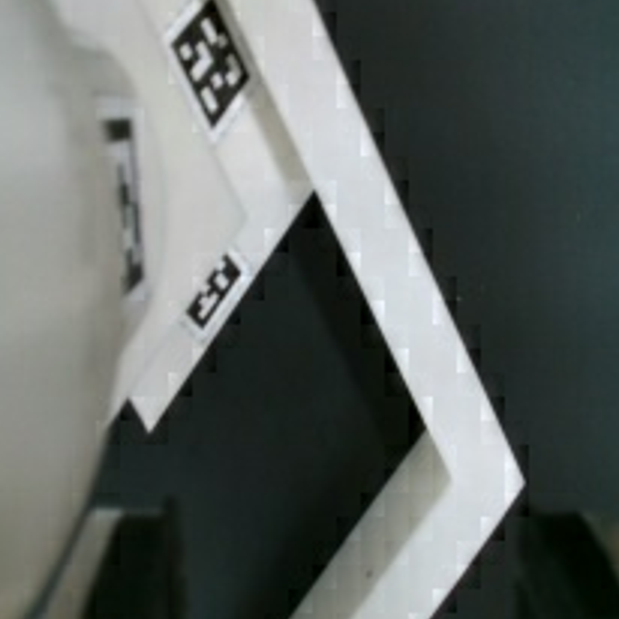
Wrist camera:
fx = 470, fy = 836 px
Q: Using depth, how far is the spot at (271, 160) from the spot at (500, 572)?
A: 145 millimetres
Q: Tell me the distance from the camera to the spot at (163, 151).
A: 160 millimetres
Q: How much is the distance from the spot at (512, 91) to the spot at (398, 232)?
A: 65 millimetres
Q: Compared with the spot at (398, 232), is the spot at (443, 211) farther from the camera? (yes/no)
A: yes
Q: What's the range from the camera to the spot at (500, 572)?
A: 214 millimetres
